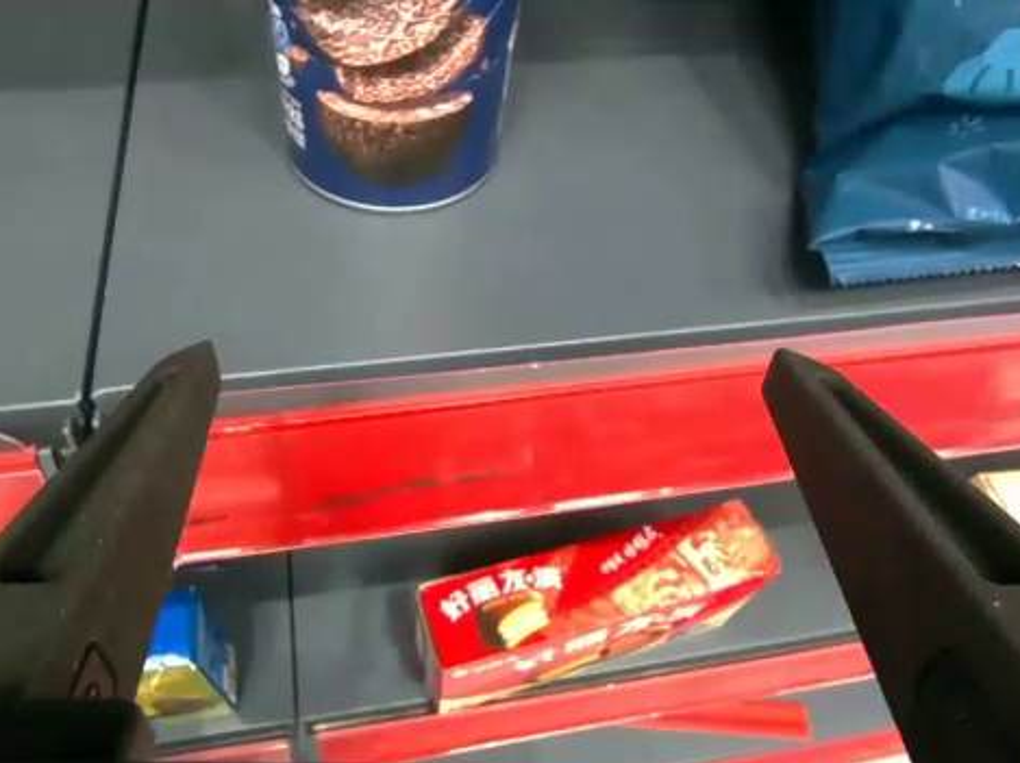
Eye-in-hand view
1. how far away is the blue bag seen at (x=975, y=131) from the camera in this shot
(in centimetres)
17.9
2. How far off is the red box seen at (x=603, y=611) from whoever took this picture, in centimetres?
45.3
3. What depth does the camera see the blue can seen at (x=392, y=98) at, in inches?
7.5
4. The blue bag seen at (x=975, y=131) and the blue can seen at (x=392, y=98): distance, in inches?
5.9
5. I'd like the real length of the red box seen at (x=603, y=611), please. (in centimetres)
23.8
